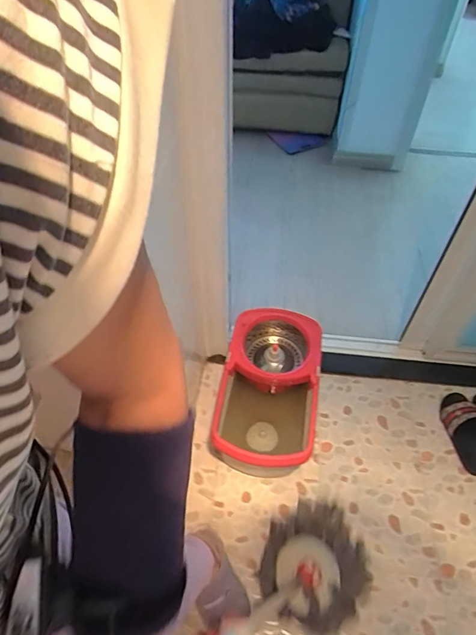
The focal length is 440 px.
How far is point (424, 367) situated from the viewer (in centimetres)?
149.9

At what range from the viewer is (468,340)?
5.621ft

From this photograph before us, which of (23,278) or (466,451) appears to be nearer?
(23,278)

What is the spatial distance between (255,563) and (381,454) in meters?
0.479

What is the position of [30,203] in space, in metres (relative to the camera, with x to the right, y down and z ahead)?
(-0.064, -0.035, 0.135)

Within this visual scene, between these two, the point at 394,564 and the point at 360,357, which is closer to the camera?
the point at 394,564

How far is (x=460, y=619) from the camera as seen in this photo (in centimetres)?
104.1

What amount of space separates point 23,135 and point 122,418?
0.214 m

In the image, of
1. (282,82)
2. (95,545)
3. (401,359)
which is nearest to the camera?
(95,545)

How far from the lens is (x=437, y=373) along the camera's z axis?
147.7cm

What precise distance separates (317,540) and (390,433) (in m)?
0.399

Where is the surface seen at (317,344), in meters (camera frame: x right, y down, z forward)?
(0.232, 0.078, 1.268)

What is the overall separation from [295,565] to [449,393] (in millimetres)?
741

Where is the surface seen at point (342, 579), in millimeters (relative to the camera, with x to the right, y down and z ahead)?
(262, 653, 1088)

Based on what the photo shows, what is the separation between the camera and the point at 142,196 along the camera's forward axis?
0.587 ft

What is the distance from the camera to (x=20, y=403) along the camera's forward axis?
168 millimetres

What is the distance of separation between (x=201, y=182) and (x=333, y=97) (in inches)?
61.85

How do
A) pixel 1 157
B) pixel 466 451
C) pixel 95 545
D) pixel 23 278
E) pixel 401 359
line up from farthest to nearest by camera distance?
pixel 401 359
pixel 466 451
pixel 95 545
pixel 23 278
pixel 1 157

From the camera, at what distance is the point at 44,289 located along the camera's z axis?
16.3cm

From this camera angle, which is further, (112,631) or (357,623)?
(357,623)

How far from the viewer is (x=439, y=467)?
1.272 meters

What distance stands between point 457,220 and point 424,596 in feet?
4.419

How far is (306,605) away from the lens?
3.449ft
